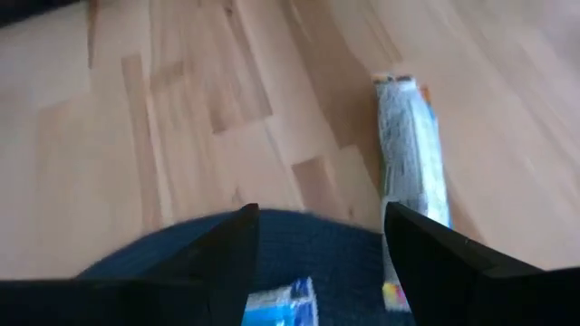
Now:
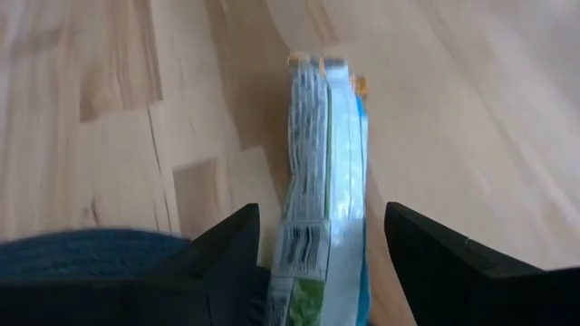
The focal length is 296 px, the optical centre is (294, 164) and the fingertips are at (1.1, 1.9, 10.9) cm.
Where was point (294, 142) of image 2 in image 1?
[387, 140]
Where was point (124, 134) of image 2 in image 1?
[249, 141]
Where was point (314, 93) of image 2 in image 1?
[399, 104]
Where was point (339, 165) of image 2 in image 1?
[425, 154]
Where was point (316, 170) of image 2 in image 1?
[410, 159]
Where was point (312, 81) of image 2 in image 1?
[395, 95]
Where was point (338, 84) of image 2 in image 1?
[412, 95]
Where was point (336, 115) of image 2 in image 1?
[417, 119]
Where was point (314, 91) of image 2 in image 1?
[398, 103]
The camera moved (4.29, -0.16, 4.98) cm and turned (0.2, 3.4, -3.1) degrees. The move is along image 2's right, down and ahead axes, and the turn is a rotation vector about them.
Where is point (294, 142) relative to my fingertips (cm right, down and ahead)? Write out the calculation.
In image 1: (387, 140)
Lens distortion: small
With the camera's turn undone = (387, 140) rotated by (-0.2, -3.4, 3.1) degrees = (369, 146)
Parallax in x = 369 - 294 = 75 px
Pixels from centre = 369 - 294 = 75 px
Depth = (focal length * move right - pixels from centre * move ahead) / parallax = (296 * 4.29 - 75 * 4.98) / 75 = (1269.84 - 373.5) / 75 = 896.34 / 75 = 12.0 cm
Right of the camera = (x - centre x) * depth / focal length = (294 - 294) * 12.0 / 296 = 0.0 cm
Down from the camera = (y - centre y) * depth / focal length = (142 - 164) * 12.0 / 296 = -0.9 cm
From the fingertips = (right, down, depth) - fingertips = (0.0, -0.9, 12.0) - (1.1, 1.9, 10.9) = (-1.1, -2.8, 1.1) cm
Between the fingers? no
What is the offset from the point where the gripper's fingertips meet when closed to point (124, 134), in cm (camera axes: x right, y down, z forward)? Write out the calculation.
In image 1: (249, 141)
Lens distortion: small
With the camera's turn undone = (249, 141) rotated by (-0.2, -3.4, 3.1) degrees = (232, 139)
Parallax in x = 232 - 124 = 108 px
Pixels from centre = 232 - 294 = -62 px
Depth = (focal length * move right - pixels from centre * move ahead) / parallax = (296 * 4.29 - (-62) * 4.98) / 108 = (1269.84 - (-308.76)) / 108 = 1578.6 / 108 = 14.6 cm
Right of the camera = (x - centre x) * depth / focal length = (124 - 294) * 14.6 / 296 = -8.4 cm
Down from the camera = (y - centre y) * depth / focal length = (134 - 164) * 14.6 / 296 = -1.5 cm
From the fingertips = (right, down, depth) - fingertips = (-8.4, -1.5, 14.6) - (1.1, 1.9, 10.9) = (-9.5, -3.4, 3.7) cm
Between the fingers? no
